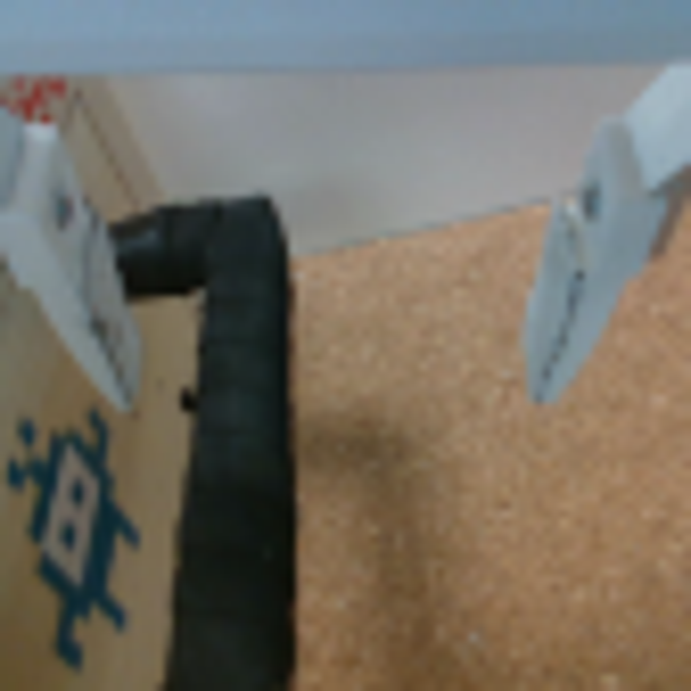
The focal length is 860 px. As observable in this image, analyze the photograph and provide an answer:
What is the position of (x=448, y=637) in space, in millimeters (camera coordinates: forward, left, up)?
(345, -37, -116)

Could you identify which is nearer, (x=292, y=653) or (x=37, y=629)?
(x=292, y=653)

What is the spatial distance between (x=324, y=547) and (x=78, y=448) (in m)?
0.135

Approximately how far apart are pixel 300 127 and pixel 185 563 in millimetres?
330

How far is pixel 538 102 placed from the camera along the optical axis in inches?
20.02

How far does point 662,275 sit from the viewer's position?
1.486ft

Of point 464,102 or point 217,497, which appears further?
point 464,102

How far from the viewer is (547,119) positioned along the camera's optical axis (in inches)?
20.24

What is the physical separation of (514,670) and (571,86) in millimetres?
333

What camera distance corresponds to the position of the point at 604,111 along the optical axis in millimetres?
515

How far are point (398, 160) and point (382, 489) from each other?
0.686 ft

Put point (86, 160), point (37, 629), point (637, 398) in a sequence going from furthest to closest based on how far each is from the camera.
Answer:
point (637, 398)
point (86, 160)
point (37, 629)

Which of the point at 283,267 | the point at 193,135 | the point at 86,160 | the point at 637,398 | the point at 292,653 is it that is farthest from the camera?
the point at 193,135

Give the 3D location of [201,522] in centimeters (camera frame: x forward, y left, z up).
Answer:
(21.6, 3.8, -4.4)

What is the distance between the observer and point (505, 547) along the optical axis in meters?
0.367

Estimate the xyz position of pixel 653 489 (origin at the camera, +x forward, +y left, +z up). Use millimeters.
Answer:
(369, -127, -61)

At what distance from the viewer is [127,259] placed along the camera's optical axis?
31.5cm

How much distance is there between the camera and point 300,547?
38.9cm

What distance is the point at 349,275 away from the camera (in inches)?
20.08

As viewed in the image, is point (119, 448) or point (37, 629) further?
point (119, 448)

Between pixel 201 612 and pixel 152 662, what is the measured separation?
132 millimetres

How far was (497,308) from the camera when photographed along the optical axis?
0.464m

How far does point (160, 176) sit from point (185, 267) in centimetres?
19.1
